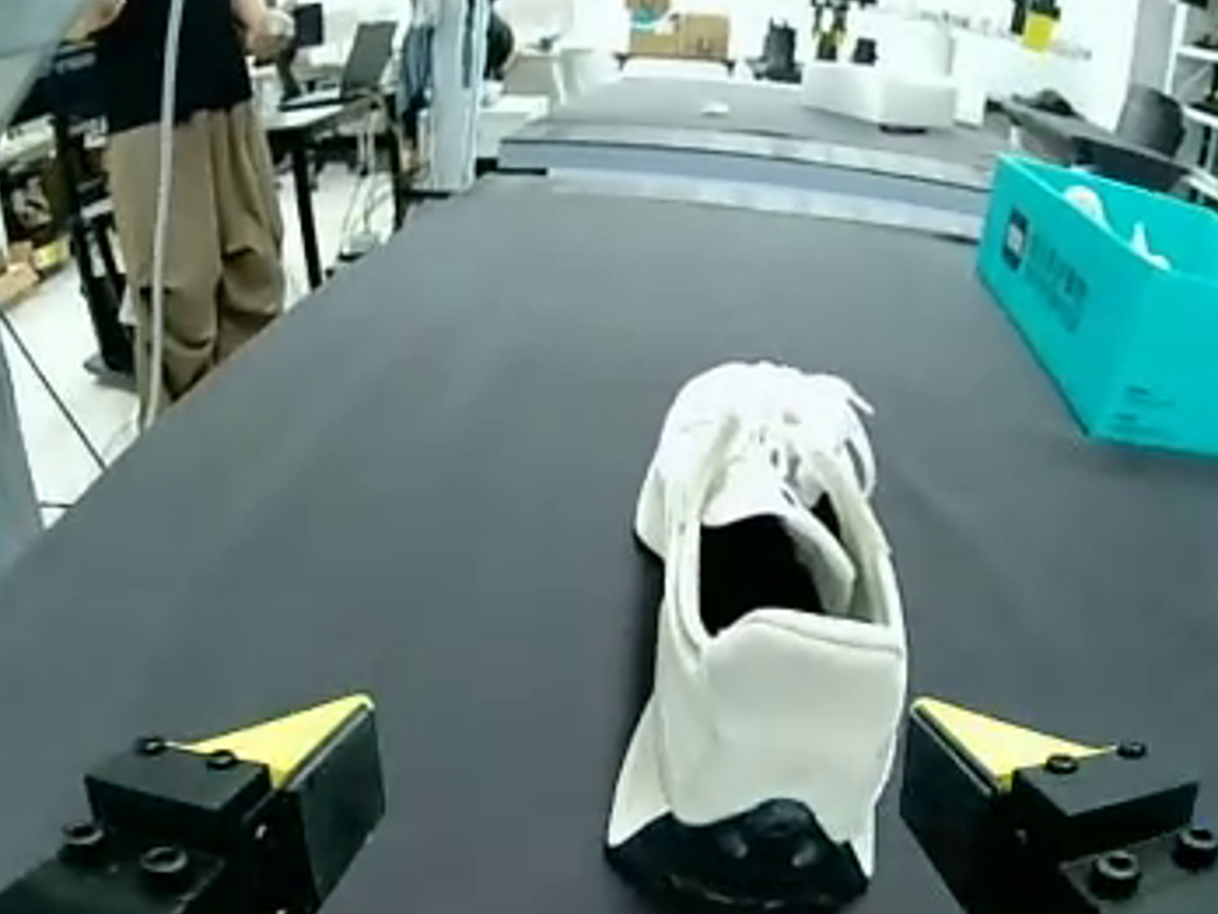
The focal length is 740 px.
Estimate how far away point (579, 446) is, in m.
0.431
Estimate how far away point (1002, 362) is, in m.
0.558
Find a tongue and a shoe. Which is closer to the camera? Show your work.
Tongue: at (750, 492), depth ≈ 24.0 cm
Shoe: at (757, 758), depth ≈ 16.8 cm
Comparison: 16.8 < 24.0
Answer: shoe
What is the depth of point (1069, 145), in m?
2.886
